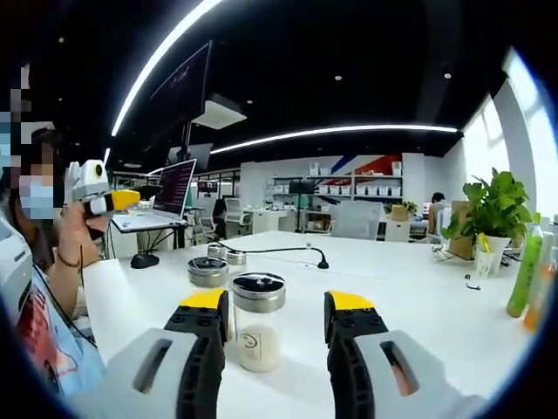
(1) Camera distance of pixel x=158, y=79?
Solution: About 1.757m
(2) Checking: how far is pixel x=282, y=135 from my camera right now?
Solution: About 3.914m
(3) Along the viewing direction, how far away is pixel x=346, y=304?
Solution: About 0.084m
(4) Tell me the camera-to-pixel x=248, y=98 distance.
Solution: About 2.734m
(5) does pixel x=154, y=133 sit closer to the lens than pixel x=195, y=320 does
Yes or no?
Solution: No
